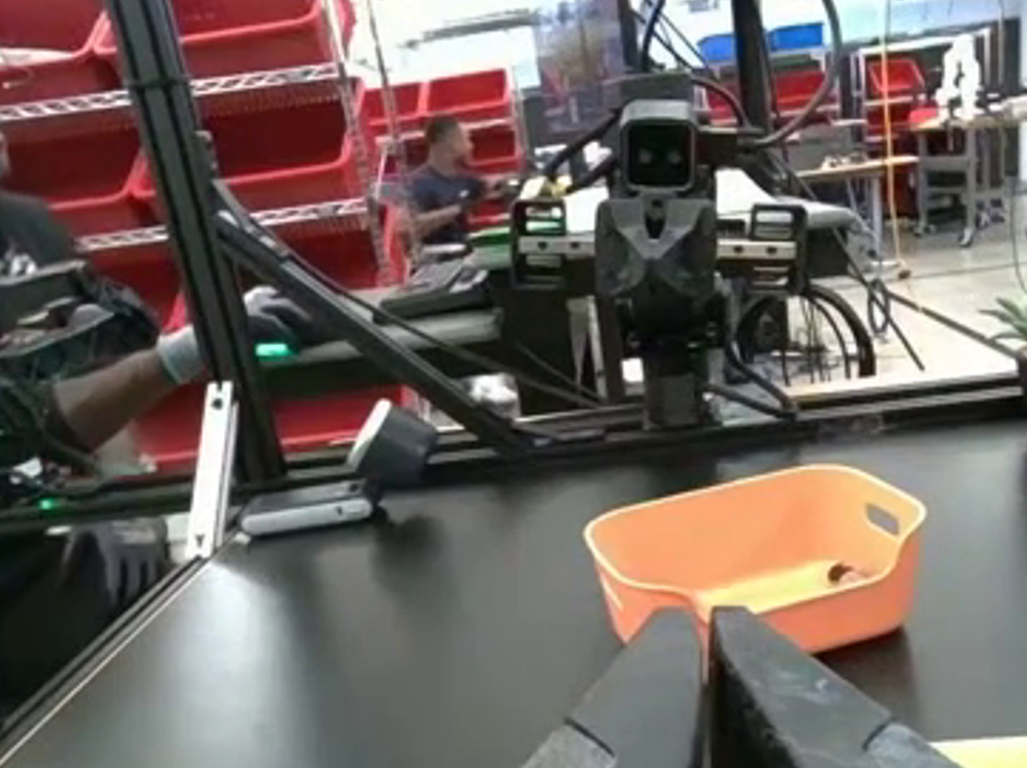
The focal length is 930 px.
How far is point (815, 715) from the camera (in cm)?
7.6
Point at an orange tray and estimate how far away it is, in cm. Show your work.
Pixel: (786, 544)
Edges: (596, 558), (917, 558)
Size in the image = 917 - 596 = 321 px
Actual size ≈ 16.4 cm
Depth = focal length * actual size / size in the image = 930 * 16.4 / 321 = 47.5 cm
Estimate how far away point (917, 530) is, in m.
0.457
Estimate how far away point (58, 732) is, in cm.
49.9
